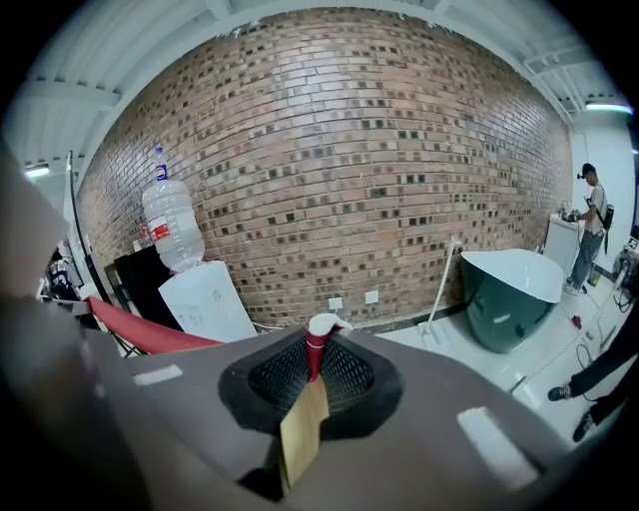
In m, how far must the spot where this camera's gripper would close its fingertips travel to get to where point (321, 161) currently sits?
0.79

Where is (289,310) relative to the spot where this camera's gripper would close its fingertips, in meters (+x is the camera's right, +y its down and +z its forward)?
(-0.200, 0.360, 0.948)

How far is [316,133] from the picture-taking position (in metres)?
0.64

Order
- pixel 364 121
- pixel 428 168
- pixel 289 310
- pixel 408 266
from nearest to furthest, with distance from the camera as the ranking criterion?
1. pixel 364 121
2. pixel 428 168
3. pixel 408 266
4. pixel 289 310

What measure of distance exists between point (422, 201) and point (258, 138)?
0.97 meters

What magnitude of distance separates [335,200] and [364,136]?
0.37 metres

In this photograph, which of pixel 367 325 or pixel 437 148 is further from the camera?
pixel 367 325

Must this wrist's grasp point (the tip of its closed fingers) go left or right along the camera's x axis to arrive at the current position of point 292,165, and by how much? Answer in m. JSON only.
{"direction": "left", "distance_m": 0.122}

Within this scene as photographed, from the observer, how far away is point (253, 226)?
2.710 feet

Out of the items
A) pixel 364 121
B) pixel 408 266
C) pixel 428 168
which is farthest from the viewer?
pixel 408 266

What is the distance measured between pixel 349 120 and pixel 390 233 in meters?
0.65

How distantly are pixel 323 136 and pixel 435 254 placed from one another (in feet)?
3.23

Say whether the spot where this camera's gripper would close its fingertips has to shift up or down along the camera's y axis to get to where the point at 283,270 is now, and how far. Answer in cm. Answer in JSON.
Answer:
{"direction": "down", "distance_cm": 5.1}

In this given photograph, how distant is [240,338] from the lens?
0.81 m

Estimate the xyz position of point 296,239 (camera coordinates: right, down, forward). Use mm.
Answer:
(-121, -88, 850)

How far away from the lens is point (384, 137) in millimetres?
628

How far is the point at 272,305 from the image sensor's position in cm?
104.4

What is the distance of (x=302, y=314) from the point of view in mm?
1067

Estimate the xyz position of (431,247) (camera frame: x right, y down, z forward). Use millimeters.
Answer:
(742, -49, 842)

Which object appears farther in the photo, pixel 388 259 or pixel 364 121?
pixel 388 259

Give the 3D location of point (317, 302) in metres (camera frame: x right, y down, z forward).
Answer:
(-0.003, 0.336, 1.019)

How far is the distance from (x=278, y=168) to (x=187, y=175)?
0.61m

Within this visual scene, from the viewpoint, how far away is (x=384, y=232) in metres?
0.82

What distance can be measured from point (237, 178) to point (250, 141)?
0.21 m

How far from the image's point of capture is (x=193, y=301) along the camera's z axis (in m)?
0.56

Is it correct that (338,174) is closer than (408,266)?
Yes

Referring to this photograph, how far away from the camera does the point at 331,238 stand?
0.84m
